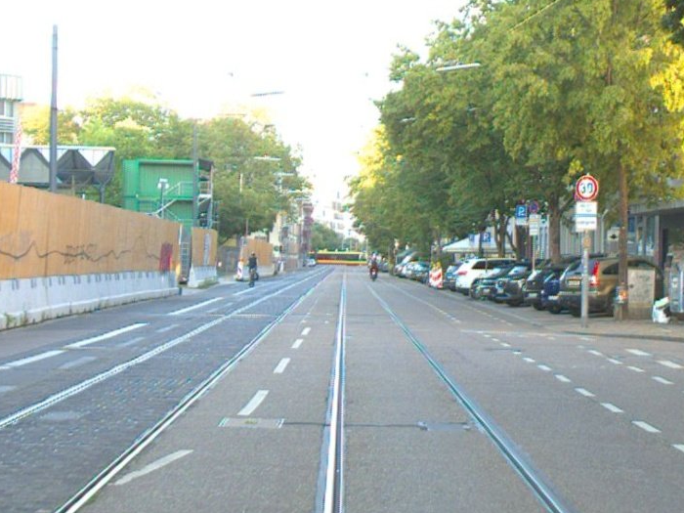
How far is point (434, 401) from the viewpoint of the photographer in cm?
1659

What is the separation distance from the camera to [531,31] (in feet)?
128

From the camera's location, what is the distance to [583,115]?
40.9 metres

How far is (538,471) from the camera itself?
37.3 ft

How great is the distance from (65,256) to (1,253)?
812 centimetres

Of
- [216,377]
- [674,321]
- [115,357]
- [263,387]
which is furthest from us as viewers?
[674,321]

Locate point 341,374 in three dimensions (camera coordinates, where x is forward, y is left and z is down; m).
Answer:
(20.40, 0.00, 1.46)

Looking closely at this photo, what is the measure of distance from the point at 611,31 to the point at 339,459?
3030 centimetres

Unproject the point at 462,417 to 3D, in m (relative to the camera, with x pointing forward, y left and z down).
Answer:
(14.91, -1.14, 1.45)

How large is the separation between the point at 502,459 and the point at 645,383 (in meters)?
8.29

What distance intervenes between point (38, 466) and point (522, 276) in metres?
45.5

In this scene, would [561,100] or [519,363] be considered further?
[561,100]

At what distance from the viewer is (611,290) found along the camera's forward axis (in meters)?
45.5

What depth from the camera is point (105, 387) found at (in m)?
17.4

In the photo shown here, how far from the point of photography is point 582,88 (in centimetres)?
3952

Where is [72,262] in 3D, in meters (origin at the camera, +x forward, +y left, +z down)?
(42.65, 7.25, 0.14)

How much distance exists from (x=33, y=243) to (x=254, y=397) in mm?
21510

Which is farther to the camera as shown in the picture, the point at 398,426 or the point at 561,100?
the point at 561,100

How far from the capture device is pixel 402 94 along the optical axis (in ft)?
183

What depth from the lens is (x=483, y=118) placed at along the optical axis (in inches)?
2055

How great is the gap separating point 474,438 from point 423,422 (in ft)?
3.45

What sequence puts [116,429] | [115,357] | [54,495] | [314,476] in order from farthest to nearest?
[115,357] → [116,429] → [314,476] → [54,495]

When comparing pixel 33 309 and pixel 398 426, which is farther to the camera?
pixel 33 309
